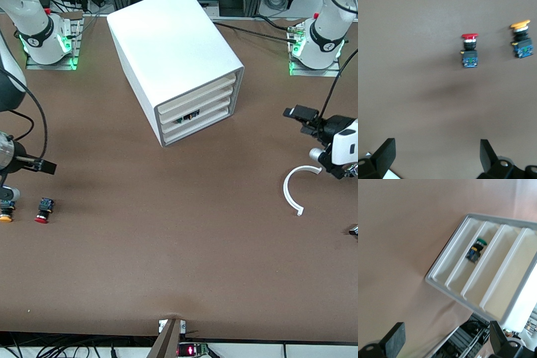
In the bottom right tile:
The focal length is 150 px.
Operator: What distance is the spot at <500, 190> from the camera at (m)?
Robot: 0.603m.
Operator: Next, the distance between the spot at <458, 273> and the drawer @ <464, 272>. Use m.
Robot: 0.019m.
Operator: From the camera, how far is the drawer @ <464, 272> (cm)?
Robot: 44.7cm.
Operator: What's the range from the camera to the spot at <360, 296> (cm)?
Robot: 37.3cm.
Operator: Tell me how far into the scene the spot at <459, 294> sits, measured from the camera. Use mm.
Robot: 402mm.
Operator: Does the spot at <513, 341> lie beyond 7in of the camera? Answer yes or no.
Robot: No.
